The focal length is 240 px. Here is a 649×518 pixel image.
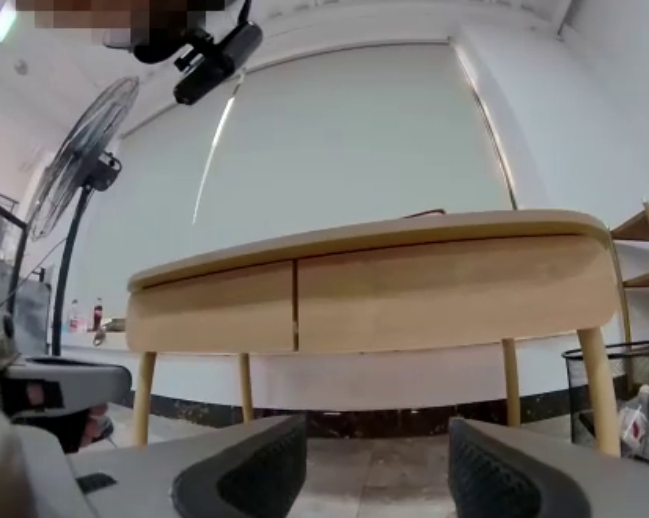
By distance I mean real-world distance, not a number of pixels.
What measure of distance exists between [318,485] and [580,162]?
1.594 metres

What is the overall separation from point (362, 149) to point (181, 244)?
1146 millimetres

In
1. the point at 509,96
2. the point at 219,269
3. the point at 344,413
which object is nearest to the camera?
the point at 219,269

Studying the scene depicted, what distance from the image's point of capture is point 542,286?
0.186 m

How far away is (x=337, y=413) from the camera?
0.666 metres

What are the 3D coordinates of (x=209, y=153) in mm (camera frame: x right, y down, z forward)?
(-796, -730, 1583)

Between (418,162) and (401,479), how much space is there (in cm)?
129.2

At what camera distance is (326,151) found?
4.248 ft

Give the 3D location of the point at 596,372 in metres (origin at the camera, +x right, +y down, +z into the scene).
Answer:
(0.334, 0.131, 0.148)

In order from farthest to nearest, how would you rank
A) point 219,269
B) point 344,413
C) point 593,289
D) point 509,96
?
point 509,96 → point 344,413 → point 219,269 → point 593,289

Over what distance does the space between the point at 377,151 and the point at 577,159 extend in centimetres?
101.2

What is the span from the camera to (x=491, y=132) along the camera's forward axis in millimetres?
1099

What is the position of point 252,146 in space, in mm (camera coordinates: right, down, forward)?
(-465, -703, 1472)

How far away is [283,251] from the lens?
288 millimetres

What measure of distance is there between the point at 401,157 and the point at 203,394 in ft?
4.649

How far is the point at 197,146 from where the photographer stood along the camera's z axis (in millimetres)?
1666

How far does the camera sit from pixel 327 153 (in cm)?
128.8

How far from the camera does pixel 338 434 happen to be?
638 millimetres

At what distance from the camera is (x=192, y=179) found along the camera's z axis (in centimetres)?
153.6

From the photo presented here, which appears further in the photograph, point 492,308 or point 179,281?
point 179,281

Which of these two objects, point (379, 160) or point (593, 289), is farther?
point (379, 160)

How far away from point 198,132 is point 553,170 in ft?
7.418
